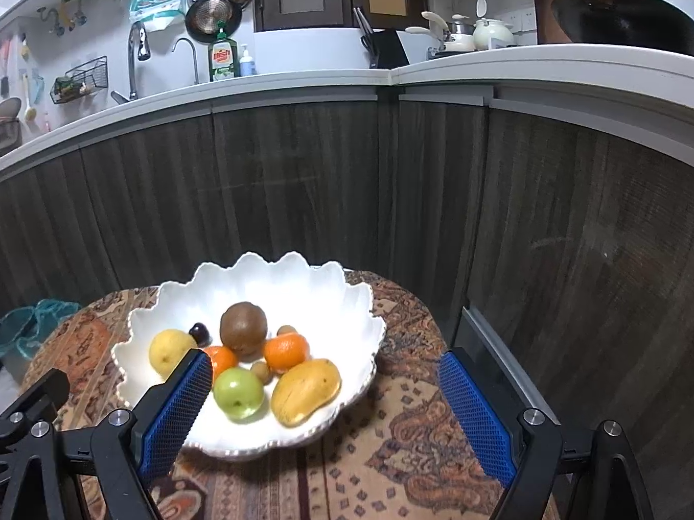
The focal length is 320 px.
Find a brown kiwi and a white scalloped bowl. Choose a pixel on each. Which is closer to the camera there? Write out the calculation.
Brown kiwi: at (244, 328), depth ≈ 32.4 cm
White scalloped bowl: at (320, 284), depth ≈ 39.0 cm
Comparison: 32.4 < 39.0
Closer to the camera: brown kiwi
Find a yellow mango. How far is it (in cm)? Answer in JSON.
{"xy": [306, 391], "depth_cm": 26.0}
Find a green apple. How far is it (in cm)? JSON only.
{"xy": [238, 393], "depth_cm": 25.4}
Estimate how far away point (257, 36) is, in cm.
98.6
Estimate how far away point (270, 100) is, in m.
0.654
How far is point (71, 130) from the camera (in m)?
0.569
